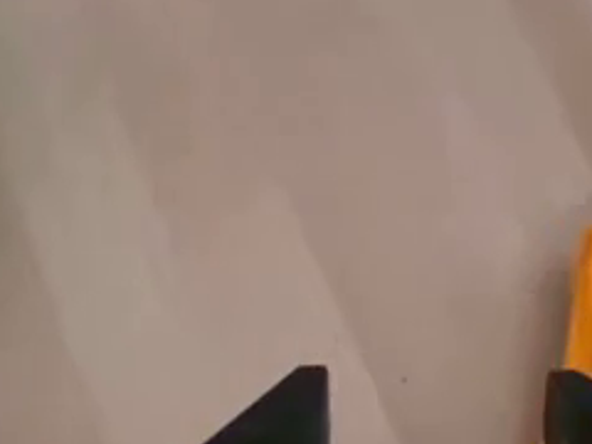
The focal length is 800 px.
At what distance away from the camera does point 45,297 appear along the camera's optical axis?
284mm

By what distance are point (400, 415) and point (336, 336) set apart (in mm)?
39

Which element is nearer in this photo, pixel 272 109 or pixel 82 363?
pixel 82 363

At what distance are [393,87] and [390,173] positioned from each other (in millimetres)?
40

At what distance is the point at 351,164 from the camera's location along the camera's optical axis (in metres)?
0.329

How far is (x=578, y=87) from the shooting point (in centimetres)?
37.0

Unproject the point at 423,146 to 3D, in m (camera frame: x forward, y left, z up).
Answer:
(0.339, -0.055, 0.032)

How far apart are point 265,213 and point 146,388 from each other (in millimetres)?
79

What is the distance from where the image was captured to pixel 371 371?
30.4cm

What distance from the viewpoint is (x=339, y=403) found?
0.975ft

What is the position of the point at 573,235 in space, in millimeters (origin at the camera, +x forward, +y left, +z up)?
(345, -123, -6)

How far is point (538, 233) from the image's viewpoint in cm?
34.1

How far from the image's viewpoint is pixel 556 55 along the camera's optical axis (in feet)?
1.223

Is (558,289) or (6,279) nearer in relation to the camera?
(6,279)

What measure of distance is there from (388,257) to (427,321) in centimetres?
3.0

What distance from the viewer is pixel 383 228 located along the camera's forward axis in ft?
1.061

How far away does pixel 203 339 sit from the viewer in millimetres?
292

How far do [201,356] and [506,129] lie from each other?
0.168 m

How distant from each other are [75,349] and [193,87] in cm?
11.0

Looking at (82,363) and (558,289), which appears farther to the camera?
(558,289)

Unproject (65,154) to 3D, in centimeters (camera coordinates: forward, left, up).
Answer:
(30.1, 8.3, 2.4)
